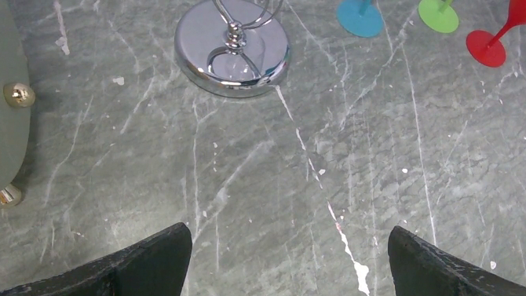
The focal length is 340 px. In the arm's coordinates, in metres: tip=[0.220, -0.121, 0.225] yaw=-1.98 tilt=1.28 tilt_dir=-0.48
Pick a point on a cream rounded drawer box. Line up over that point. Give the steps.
Cream rounded drawer box: pixel (1, 92)
Spot straight below the gripper: (246, 285)
Gap right in the picture ~ -0.225 m
Gap up in the picture ~ 0.142 m
Picture right, in the arm's axes = (cos(yaw), sin(yaw)) = (cos(-1.98), sin(-1.98)) = (-0.398, -0.917)
Picture up, in the arm's axes = (-sin(yaw), cos(yaw)) = (0.917, -0.398)
Move = gap right * picture right + gap up * picture up = -0.225 * (-0.398, -0.917) + 0.142 * (0.917, -0.398) = (0.220, 0.150) m
Target = tip + move = (0.220, -0.121) + (0.220, 0.150) = (0.440, 0.029) m
Distance to move = sqrt(0.220**2 + 0.150**2) = 0.266 m
Lined up before moving (within 0.02 m)? 0.266 >= 0.02, so no
